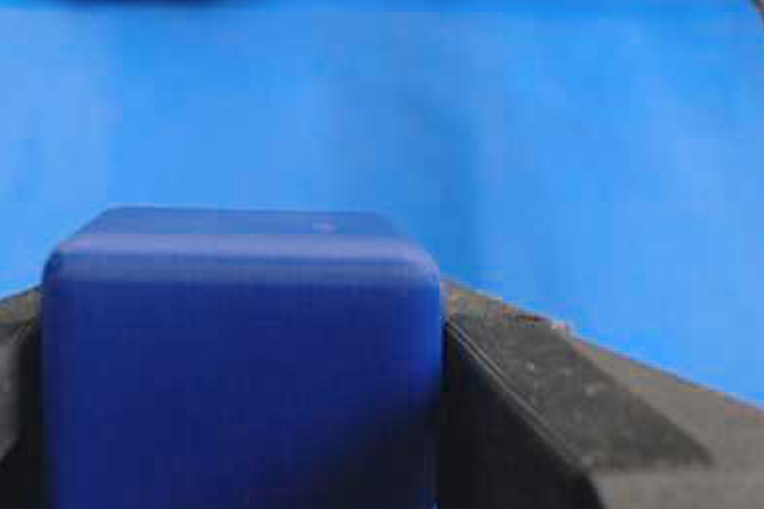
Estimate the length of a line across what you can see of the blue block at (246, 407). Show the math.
Actual size: about 4.2 cm
Edge pixels: (41, 405), (436, 410)
Size in the image = sqrt((436 - 41)^2 + (410 - 405)^2) = 395 px
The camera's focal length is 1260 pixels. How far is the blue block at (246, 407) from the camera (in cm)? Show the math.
Distance from the camera = focal length * actual size / size in the image = 1260 * 4.2 / 395 = 13.4 cm
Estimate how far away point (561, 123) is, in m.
0.577
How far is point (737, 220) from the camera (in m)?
0.540
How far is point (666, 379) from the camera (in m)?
0.117
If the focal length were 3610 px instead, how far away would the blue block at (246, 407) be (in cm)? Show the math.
Distance from the camera = focal length * actual size / size in the image = 3610 * 4.2 / 395 = 38.4 cm
